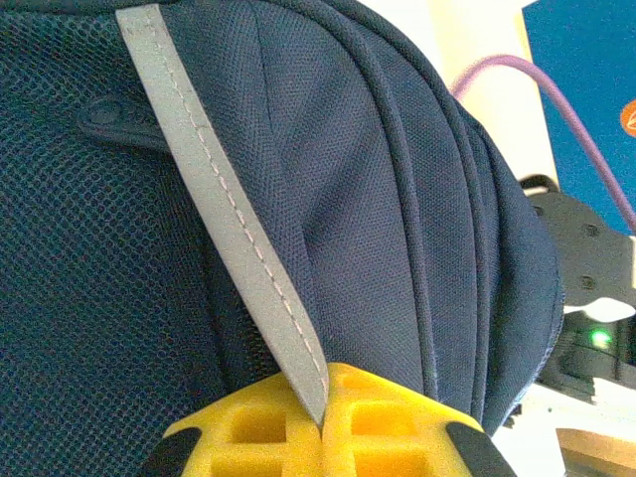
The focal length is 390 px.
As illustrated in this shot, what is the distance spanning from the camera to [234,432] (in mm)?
65

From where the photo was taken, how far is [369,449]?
0.193 feet

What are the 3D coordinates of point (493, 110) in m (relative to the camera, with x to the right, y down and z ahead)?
(0.333, -0.242, 0.740)

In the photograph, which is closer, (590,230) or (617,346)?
(590,230)

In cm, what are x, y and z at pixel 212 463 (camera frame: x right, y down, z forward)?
(-1.5, 3.2, 5.6)

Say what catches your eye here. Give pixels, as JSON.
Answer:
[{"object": "student bag", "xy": [397, 199]}]

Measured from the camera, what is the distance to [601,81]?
613 mm

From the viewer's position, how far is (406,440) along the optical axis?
0.06m

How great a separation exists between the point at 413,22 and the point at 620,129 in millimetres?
379

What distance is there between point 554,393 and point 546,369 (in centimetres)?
1.7

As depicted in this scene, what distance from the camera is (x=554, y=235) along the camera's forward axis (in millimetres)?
182

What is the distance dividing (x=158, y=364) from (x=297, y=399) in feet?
0.11

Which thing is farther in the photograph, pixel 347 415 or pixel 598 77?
pixel 598 77

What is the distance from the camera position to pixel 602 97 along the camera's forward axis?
61.8cm

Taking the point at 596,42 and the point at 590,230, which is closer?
the point at 590,230

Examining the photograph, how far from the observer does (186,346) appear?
8.6cm

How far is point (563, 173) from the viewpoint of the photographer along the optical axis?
2.275 ft

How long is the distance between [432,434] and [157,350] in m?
0.06
